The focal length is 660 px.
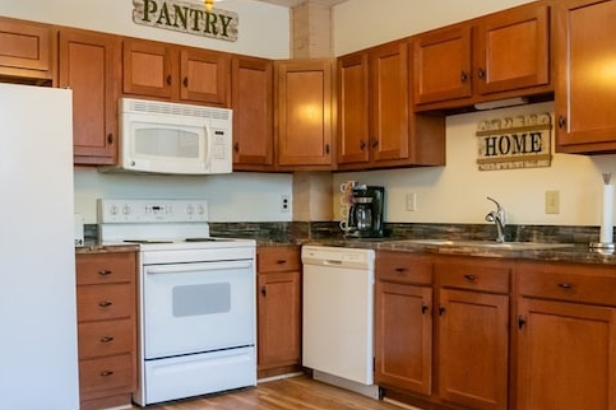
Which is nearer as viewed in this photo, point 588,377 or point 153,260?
point 588,377

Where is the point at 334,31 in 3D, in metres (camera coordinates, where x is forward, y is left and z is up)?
(4.77, -0.19, 1.25)

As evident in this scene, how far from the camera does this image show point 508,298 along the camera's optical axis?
9.79ft

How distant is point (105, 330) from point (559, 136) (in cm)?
244

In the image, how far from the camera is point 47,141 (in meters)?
3.04

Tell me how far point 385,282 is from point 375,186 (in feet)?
3.05

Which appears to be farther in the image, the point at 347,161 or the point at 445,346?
the point at 347,161

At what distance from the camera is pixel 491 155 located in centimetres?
372

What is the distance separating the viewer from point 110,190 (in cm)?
394

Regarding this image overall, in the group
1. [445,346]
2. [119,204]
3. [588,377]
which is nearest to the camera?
[588,377]

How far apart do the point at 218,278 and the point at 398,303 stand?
3.40 feet

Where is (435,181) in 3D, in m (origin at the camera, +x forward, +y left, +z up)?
(4.06, -0.78, 0.14)

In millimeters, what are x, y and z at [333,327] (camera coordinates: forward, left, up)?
(3851, -150, -726)

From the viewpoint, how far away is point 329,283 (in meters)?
3.88

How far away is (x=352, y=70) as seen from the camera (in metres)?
4.22

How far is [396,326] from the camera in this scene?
3519 millimetres

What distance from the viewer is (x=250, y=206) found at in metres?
4.55

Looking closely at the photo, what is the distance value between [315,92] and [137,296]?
5.84 feet

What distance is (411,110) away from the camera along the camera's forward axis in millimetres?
3826

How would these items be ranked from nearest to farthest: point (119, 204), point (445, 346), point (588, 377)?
point (588, 377) < point (445, 346) < point (119, 204)

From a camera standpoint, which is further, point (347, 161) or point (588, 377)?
point (347, 161)

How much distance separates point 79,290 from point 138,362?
52 cm

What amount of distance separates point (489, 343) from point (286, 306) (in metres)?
1.41
